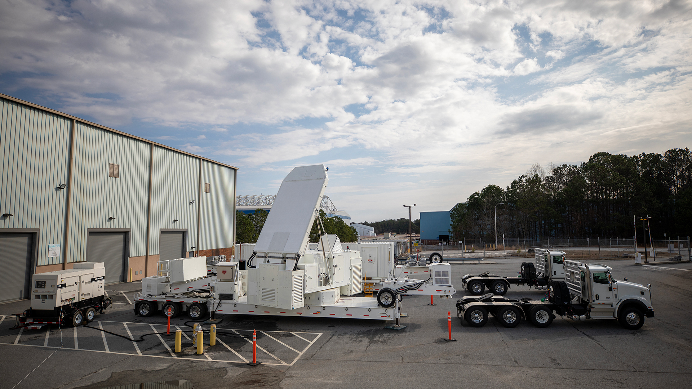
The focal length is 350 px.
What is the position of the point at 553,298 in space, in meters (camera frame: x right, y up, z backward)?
(7.37, -3.68, -12.56)

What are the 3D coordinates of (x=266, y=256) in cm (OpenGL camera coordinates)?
(-278, -219, -1238)

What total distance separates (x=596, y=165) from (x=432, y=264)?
6874 cm

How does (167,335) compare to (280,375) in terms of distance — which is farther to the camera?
(167,335)

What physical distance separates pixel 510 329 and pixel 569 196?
219 feet

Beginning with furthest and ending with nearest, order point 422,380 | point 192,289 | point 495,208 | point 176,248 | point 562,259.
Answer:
point 495,208 > point 176,248 > point 562,259 > point 192,289 > point 422,380

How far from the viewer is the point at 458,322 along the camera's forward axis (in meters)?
13.1

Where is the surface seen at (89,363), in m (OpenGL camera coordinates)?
(-6.77, -4.46, -9.32)

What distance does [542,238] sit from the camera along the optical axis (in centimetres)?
7175

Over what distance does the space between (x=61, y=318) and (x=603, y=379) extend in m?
16.5

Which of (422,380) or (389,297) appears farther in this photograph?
(389,297)

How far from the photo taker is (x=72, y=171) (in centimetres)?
2134

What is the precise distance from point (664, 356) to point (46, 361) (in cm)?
1656

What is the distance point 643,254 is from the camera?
42469 mm

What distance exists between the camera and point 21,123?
18812 mm

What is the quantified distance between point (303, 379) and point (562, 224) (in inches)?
3129

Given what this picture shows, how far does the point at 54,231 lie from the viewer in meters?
20.5

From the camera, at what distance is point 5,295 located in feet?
60.2

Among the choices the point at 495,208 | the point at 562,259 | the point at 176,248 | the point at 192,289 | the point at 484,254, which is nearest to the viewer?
the point at 192,289

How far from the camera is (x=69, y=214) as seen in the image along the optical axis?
21.1 metres

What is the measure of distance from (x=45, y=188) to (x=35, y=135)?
2919 millimetres

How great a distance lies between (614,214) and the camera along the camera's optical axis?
6256 centimetres

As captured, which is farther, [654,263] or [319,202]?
[654,263]
